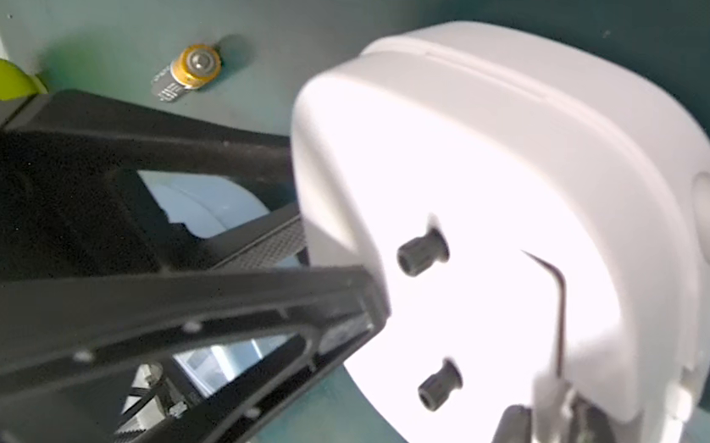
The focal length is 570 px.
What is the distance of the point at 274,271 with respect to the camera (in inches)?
5.16

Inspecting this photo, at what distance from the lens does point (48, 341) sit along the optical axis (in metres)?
0.12

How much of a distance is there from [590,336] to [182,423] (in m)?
0.10

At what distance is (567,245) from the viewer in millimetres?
84

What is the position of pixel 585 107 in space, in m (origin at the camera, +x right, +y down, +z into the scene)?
(0.038, -0.017, 0.089)

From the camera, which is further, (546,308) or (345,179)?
(345,179)

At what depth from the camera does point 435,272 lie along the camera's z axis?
0.11 metres

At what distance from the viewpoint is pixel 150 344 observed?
0.13 meters

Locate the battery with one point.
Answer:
(185, 74)

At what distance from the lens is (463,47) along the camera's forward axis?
0.354ft

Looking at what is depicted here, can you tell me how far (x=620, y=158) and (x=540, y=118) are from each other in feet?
0.05

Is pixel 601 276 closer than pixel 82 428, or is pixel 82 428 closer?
pixel 601 276

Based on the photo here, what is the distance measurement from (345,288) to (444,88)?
0.05 meters

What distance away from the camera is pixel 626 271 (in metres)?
0.08

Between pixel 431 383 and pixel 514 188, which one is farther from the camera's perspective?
pixel 431 383

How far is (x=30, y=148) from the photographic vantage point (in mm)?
172

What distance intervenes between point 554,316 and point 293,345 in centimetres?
6.7

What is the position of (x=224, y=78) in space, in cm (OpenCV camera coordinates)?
(-5.1, -5.6, 25.7)
